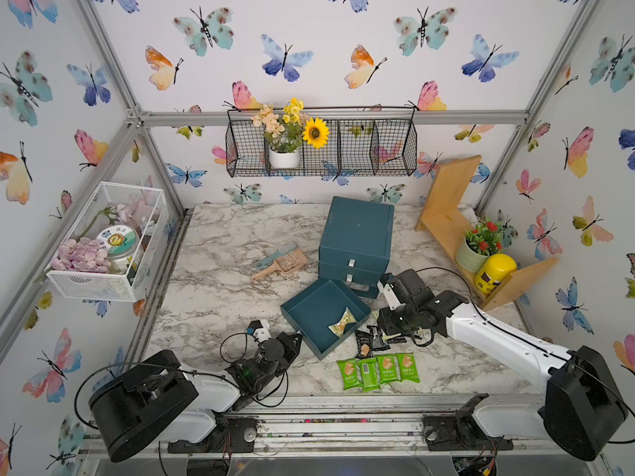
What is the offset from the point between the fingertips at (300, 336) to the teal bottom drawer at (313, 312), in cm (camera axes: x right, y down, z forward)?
3.8, -5.3, 6.7
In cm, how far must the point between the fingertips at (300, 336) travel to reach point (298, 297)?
11.2
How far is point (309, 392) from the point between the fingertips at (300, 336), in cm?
14.4
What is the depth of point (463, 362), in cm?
86.7
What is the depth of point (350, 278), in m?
0.899
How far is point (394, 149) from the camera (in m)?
1.016
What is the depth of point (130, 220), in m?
0.780
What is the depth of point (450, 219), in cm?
110.3
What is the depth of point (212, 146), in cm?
105.0
